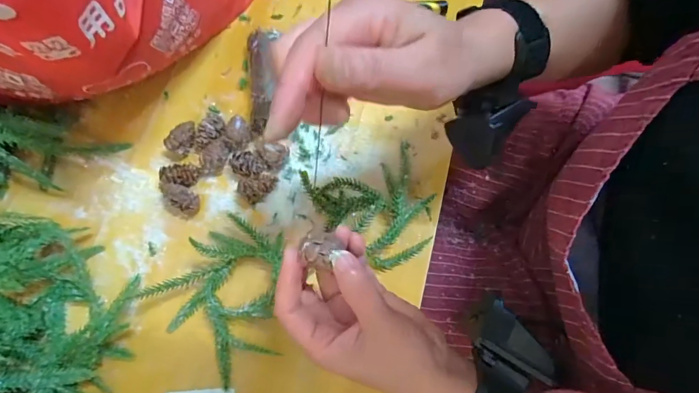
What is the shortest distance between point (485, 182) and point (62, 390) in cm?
41.0

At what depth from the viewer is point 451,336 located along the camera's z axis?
365mm

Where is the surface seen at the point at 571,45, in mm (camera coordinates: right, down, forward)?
(162, -110, 278)

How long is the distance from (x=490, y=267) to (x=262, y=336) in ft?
0.741

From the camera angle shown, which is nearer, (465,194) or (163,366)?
(163,366)

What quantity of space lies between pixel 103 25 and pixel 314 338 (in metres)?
0.244

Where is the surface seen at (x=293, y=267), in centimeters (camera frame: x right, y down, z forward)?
(-3.2, 4.2, 23.4)

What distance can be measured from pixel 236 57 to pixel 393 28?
0.298 m

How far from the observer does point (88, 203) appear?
0.390 m

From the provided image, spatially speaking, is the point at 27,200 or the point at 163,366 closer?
the point at 163,366

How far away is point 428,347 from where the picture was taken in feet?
0.779

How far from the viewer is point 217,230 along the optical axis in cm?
37.1

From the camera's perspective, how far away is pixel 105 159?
0.404 meters

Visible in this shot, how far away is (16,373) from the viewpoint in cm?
28.7

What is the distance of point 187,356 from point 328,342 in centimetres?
16.1

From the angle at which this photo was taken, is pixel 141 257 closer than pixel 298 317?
No

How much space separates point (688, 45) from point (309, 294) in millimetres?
266

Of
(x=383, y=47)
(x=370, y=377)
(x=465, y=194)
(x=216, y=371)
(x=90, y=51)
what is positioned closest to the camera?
(x=383, y=47)

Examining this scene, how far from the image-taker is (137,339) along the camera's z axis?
1.120 ft

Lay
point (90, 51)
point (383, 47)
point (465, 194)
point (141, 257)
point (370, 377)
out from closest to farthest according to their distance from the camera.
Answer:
1. point (383, 47)
2. point (370, 377)
3. point (90, 51)
4. point (141, 257)
5. point (465, 194)

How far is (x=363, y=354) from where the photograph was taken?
229mm

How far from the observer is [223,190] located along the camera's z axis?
0.381 metres

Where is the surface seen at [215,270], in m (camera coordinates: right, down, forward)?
(-0.112, 0.063, 0.341)
